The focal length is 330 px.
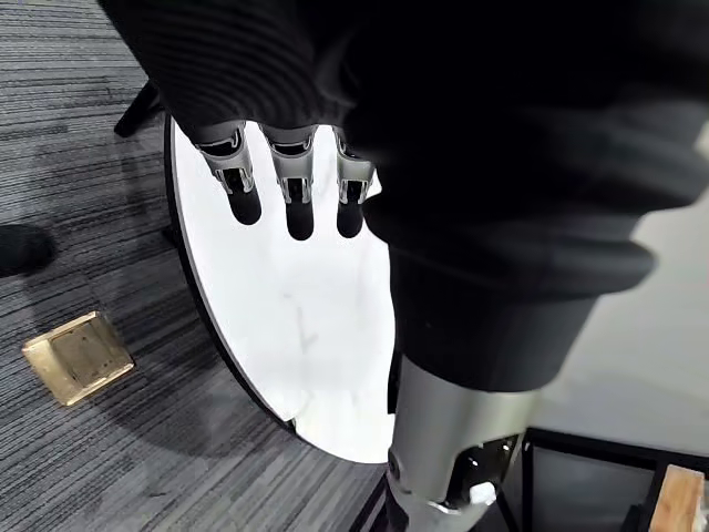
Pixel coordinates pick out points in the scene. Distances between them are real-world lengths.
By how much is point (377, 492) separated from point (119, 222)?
104.0 cm

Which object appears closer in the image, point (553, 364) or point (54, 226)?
point (553, 364)

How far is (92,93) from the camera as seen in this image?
0.573 metres

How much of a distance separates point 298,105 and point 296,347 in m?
0.306

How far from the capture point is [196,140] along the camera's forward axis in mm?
112

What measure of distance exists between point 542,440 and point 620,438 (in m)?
0.218

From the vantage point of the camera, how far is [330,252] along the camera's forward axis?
1.305 ft

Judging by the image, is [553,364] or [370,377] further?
[370,377]

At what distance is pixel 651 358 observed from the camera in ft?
2.838

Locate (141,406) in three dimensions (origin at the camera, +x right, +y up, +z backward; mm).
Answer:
(-403, -235, -613)

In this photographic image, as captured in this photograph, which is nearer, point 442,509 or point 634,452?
point 442,509

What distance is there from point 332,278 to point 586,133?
36.4cm

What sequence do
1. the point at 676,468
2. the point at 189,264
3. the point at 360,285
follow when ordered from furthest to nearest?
the point at 676,468 > the point at 360,285 > the point at 189,264

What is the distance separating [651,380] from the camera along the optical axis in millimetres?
888

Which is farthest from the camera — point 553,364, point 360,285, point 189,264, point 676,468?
point 676,468

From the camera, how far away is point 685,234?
2.346 ft

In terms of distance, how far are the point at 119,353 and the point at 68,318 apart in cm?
9.5

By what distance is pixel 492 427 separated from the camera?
6.2cm

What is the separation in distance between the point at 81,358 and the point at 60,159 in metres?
0.326

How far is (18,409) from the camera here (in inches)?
19.52

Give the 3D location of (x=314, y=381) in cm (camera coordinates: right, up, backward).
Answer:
(-5.4, -11.6, -37.0)

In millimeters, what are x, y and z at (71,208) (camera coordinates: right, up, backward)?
(-477, 111, -550)

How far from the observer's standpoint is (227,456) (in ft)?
2.407
